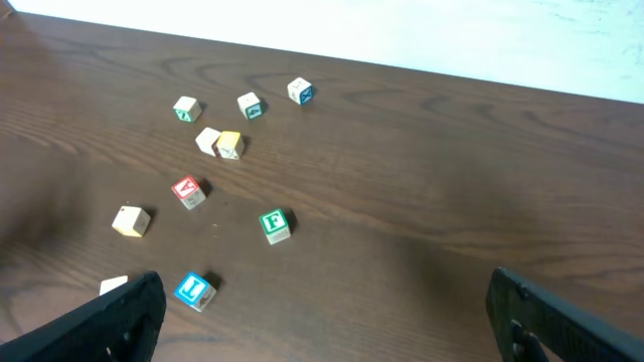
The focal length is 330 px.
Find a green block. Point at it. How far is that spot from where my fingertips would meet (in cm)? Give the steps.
Where the fingertips would meet: pixel (318, 299), depth ≈ 9.5 cm
Green block: pixel (274, 225), depth ≈ 41.3 cm
Ahead = object depth − fingertip depth = 41.3 − 9.5 = 31.8 cm
Right of the fingertips ≈ -5.6 cm
Down from the fingertips ≈ 2.3 cm
Straight-line distance = √(ahead² + right² + down²) = √(31.8² + (-5.6)² + 2.3²) = 32.4 cm
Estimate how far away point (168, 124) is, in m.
0.565
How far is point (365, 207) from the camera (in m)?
0.452
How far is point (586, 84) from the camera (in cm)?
53.4
